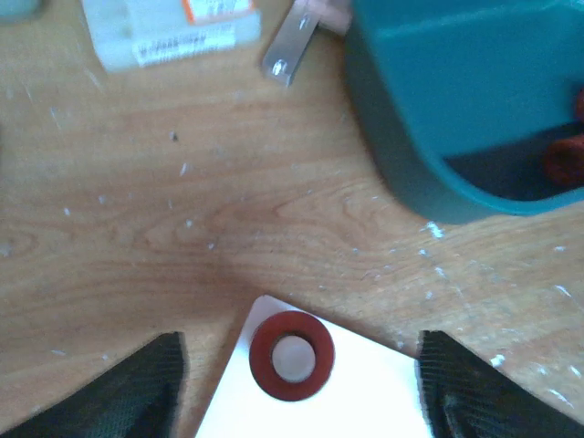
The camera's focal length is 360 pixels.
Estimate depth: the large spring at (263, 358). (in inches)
5 in.
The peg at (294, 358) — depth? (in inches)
4 in.
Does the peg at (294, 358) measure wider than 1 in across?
No.
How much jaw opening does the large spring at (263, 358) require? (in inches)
1 in.
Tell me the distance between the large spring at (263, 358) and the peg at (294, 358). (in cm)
1 cm.
